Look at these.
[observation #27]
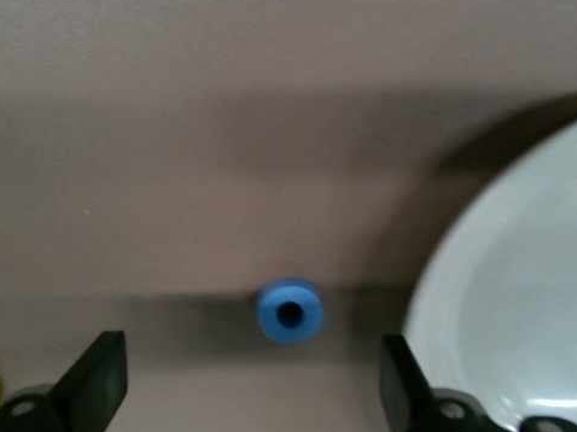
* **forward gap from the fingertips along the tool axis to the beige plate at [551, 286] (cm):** 1.8
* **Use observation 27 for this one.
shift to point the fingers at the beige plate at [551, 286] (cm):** right 11.4; up 1.5
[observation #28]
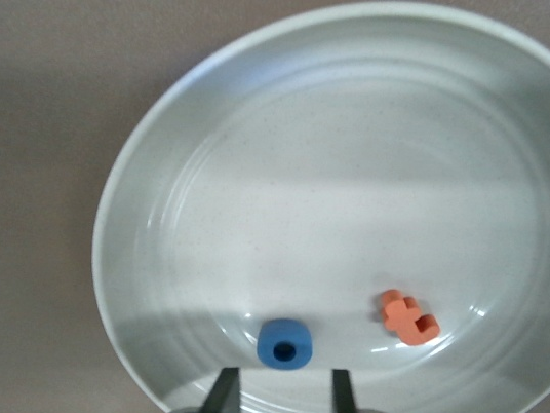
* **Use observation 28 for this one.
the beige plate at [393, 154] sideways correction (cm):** right 4.0
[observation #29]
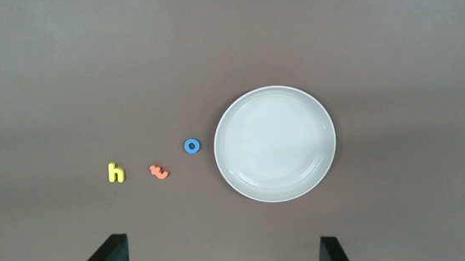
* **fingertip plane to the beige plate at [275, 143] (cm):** 38.4
